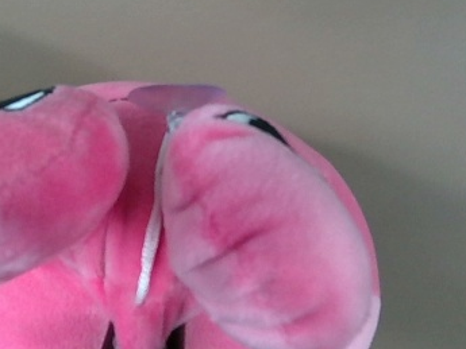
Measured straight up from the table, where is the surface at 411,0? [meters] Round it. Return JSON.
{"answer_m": 0.00}

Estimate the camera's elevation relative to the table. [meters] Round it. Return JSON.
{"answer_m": 0.38}

